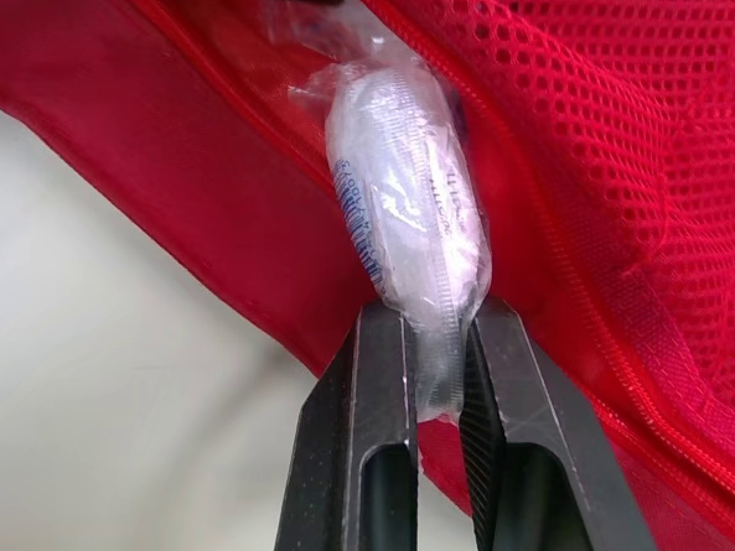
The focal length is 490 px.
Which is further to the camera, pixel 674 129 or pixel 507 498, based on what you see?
pixel 674 129

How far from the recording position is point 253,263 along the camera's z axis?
107 mm

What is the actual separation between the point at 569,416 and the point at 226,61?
0.095 meters

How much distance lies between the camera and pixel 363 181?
82mm

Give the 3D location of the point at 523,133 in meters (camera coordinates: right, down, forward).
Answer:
(0.028, -0.026, 0.087)

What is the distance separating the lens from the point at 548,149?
86mm

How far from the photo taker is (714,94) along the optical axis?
11.4cm

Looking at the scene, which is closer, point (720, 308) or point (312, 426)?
point (312, 426)

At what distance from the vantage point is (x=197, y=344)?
4.31 inches

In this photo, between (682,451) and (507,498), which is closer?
(507,498)

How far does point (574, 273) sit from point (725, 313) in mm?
42

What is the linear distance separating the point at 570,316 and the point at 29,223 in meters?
0.115

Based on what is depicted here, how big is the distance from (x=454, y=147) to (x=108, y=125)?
0.074m

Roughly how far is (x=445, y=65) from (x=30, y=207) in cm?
9.2

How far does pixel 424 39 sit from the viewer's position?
3.41 inches

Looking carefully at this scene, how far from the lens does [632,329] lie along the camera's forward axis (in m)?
0.093

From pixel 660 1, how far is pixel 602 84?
3.4cm

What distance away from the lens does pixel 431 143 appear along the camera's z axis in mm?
82

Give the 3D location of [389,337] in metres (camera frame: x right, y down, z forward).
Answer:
(0.003, 0.009, 0.072)

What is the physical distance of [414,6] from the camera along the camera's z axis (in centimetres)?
8.3

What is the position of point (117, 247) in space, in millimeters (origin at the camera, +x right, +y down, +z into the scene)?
(-55, -6, 107)
